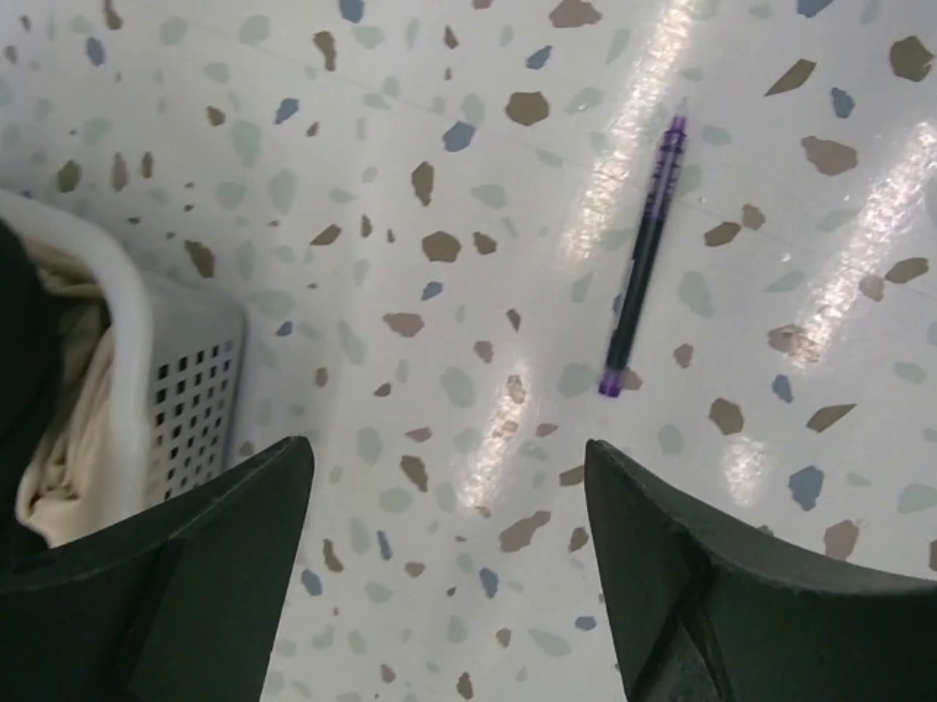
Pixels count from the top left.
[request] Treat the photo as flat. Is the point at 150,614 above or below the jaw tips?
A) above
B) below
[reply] B
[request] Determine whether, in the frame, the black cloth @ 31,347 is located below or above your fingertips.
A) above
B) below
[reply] A
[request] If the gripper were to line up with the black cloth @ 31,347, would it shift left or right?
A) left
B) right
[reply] A
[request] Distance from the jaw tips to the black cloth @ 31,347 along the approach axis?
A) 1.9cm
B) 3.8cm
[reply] B
